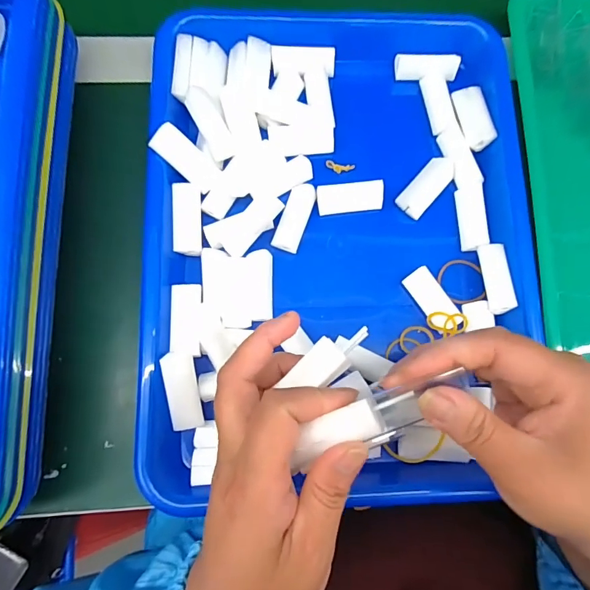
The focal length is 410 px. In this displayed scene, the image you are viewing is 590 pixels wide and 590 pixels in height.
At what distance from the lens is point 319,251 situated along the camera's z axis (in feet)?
0.95

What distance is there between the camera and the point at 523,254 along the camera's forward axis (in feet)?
0.86

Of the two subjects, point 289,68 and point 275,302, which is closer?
point 275,302

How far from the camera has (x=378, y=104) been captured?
31.6cm

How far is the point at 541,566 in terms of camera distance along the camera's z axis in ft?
0.81

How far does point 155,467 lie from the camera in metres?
0.24

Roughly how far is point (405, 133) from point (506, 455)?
0.779 ft

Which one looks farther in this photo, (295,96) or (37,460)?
(295,96)

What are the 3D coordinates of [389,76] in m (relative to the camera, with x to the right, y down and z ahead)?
(0.073, -0.167, 0.318)

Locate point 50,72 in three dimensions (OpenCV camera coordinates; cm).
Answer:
(-14.7, -13.3, 26.7)

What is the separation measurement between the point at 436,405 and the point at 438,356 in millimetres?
21

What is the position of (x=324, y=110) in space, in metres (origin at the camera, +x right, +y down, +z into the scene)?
(0.022, -0.134, 0.307)

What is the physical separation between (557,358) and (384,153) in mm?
198

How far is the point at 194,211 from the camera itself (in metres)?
0.28

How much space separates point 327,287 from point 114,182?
0.591 feet

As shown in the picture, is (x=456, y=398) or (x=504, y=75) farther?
(x=504, y=75)

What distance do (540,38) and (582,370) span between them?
0.935ft

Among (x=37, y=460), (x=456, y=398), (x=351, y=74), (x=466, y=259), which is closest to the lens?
(x=456, y=398)

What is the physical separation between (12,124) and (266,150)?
144mm

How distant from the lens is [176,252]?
0.902ft

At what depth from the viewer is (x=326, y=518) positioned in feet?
0.55

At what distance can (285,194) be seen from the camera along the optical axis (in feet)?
0.96

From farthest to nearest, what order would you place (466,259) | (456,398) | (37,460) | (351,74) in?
(351,74)
(466,259)
(37,460)
(456,398)
